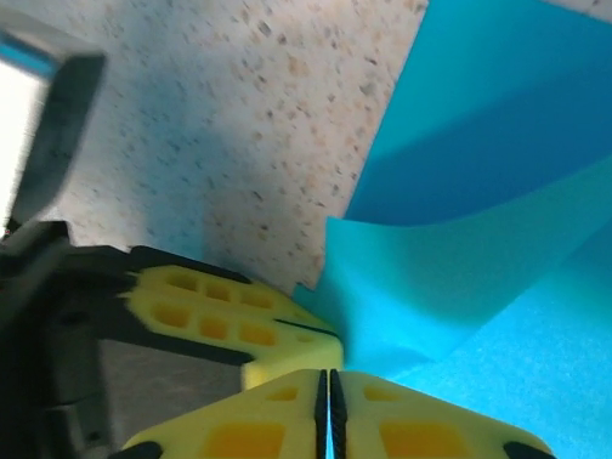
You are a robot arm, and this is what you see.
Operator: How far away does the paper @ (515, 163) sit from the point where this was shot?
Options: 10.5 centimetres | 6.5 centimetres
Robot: 10.5 centimetres
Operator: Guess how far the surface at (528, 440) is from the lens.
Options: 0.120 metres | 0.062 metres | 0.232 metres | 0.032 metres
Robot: 0.062 metres
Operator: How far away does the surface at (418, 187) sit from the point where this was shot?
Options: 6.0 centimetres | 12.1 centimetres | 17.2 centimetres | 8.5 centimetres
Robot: 12.1 centimetres
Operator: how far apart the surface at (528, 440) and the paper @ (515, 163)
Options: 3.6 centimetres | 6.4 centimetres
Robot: 6.4 centimetres
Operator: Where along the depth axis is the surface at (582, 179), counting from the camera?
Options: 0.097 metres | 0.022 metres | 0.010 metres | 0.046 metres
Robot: 0.097 metres
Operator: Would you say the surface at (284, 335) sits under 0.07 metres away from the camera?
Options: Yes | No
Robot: No
